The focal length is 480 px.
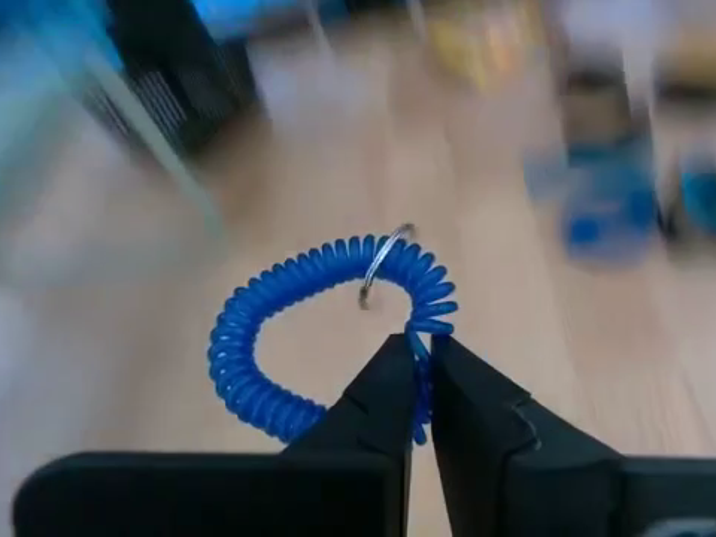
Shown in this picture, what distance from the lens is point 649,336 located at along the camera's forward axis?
23.0 cm

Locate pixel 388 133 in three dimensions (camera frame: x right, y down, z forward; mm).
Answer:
(25, -109, 392)

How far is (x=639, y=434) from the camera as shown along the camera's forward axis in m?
0.20

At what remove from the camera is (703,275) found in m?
0.24

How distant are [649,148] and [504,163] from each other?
91 mm

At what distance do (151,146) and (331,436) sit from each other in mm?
277

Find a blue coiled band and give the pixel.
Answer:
(316,343)

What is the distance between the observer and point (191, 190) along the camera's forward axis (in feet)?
1.09

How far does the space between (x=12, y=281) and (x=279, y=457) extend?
464 millimetres

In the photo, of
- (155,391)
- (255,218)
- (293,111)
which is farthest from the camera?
(293,111)

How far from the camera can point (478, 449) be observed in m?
0.07

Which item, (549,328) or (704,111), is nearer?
(549,328)

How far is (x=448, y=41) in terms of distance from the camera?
17.27 inches

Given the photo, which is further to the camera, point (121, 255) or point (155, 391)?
point (121, 255)

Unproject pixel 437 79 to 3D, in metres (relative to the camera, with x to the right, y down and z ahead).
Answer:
(0.070, -0.165, 0.422)

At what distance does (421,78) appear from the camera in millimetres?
430

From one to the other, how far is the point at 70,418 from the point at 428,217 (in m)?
0.26

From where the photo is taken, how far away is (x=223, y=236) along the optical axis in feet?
1.21
